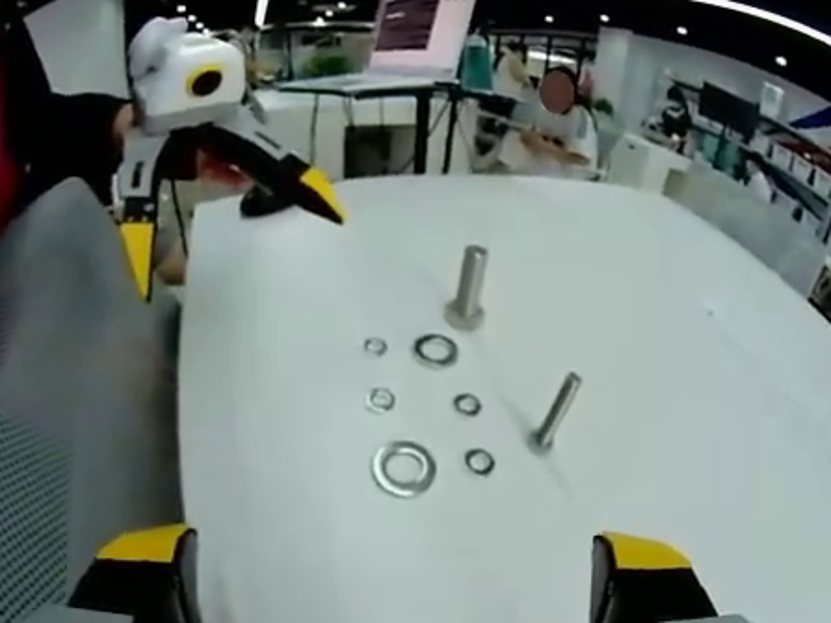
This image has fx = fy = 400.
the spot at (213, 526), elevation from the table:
0.0 centimeters
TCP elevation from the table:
6.5 centimeters
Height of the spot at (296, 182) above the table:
10.8 centimeters
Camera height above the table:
19.6 centimeters
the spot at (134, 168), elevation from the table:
14.7 centimeters
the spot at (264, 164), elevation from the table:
12.3 centimeters
